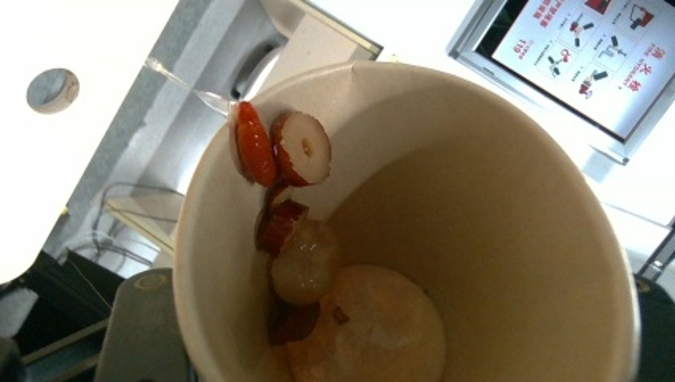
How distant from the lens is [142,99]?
1329 millimetres

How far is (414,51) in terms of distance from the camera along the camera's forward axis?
135.5 centimetres

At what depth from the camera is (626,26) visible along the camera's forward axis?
121.9 cm

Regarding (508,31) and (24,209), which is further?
(508,31)

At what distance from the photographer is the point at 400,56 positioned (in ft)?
4.48

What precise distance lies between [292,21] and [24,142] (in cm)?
151.1

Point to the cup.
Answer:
[446, 198]

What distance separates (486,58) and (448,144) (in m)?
1.41

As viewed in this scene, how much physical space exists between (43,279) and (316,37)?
4.510 ft

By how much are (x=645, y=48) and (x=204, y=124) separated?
1918mm

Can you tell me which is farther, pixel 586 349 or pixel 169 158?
pixel 169 158

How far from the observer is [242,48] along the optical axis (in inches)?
68.39

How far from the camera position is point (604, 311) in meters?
0.06

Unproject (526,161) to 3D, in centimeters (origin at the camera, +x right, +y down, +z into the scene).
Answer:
(4.4, -0.7, 7.9)

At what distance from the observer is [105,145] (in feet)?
4.30

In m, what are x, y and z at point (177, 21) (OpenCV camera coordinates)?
(-0.579, -0.616, 1.250)

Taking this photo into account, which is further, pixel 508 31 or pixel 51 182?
pixel 508 31

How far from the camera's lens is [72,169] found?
398mm
